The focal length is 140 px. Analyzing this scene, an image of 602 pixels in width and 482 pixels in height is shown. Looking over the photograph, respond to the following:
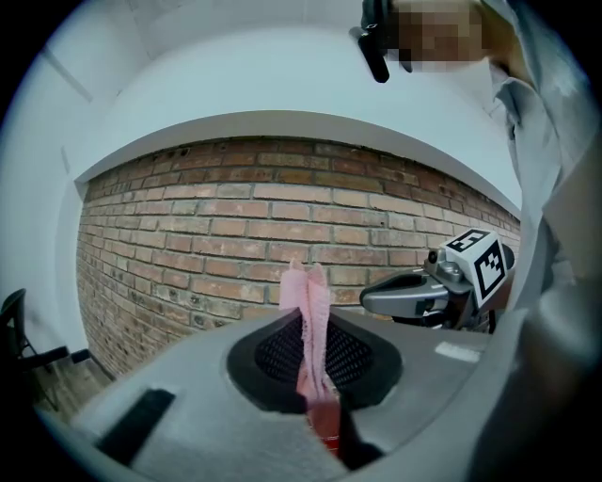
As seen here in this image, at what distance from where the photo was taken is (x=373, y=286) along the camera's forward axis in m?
0.177

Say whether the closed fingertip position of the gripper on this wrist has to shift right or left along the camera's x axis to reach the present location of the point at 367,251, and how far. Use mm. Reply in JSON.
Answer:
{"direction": "right", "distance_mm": 182}

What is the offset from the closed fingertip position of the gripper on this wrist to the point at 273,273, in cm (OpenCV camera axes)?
(-9.4, 4.2, 27.4)

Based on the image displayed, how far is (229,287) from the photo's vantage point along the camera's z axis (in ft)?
1.221

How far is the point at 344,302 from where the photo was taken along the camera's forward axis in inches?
15.12

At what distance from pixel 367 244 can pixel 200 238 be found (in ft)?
1.679

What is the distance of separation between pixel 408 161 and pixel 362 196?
301 mm

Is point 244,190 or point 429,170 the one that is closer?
point 244,190

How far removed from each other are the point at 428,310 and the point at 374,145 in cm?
47.4

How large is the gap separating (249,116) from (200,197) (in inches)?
11.52

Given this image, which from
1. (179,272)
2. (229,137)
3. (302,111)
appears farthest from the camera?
(229,137)

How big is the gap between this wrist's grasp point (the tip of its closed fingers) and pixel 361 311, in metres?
0.358

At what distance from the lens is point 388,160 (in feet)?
1.483

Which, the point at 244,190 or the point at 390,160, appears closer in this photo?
the point at 244,190

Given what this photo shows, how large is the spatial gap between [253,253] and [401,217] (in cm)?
48.8

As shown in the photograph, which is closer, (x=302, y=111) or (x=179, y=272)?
(x=302, y=111)

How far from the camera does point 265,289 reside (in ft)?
1.242

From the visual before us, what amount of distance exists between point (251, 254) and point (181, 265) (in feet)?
0.822

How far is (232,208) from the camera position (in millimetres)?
401

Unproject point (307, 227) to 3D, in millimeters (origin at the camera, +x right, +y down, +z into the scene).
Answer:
(9, -34, 405)

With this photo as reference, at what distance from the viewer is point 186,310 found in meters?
0.353

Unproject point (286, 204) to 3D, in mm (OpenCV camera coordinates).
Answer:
(-52, -102, 410)

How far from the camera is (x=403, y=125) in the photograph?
1.002ft

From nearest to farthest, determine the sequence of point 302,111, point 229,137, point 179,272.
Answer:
point 302,111 < point 179,272 < point 229,137

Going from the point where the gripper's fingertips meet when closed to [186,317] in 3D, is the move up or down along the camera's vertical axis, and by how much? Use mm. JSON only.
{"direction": "down", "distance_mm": 202}

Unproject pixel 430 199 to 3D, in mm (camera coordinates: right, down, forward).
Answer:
(502, -160, 445)

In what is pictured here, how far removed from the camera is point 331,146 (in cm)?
44.3
